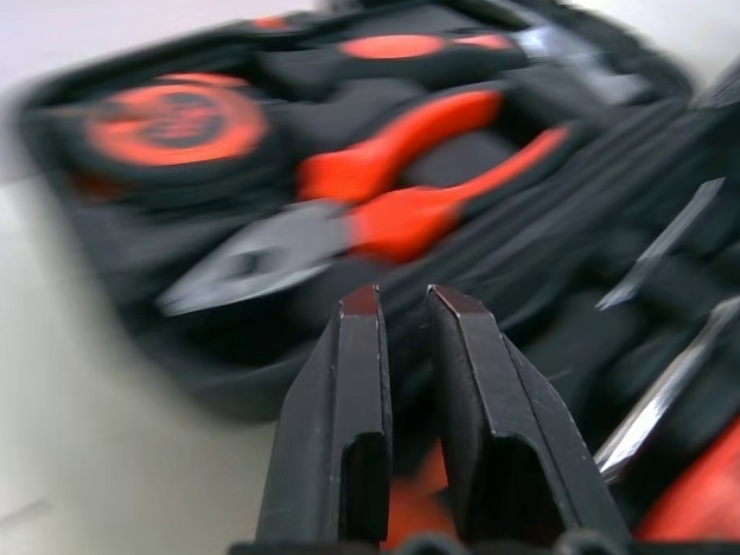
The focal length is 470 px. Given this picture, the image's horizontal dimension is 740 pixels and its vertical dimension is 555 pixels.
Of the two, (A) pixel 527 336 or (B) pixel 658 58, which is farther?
(B) pixel 658 58

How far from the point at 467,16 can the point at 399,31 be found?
0.065m

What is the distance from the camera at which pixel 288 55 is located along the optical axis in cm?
15.3

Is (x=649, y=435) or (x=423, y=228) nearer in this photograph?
(x=649, y=435)

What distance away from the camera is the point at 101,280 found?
0.102m

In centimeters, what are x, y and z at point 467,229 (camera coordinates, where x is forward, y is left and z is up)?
(11.5, -2.4, 1.2)

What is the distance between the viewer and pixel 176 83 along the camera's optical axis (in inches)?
5.51

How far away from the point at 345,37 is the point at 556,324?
124 mm

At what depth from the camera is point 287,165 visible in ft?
0.420

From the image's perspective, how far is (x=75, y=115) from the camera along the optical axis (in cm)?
14.0

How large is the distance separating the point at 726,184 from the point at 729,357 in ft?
0.183

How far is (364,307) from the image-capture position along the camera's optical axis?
8.0cm

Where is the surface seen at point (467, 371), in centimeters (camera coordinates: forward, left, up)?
(6.6, -1.4, -1.3)

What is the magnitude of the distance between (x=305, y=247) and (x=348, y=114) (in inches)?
2.00

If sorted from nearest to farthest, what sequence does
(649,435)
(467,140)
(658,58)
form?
1. (649,435)
2. (467,140)
3. (658,58)

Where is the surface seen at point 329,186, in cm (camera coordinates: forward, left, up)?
(12.3, 1.1, 2.4)

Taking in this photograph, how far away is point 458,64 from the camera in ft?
0.534

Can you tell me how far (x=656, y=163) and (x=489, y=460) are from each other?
115 mm

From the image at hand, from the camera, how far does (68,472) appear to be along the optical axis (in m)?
0.108

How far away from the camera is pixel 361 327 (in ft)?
0.238

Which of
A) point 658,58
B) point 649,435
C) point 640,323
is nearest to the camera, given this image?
point 649,435

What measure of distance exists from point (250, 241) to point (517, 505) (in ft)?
0.258

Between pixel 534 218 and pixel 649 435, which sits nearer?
pixel 649 435
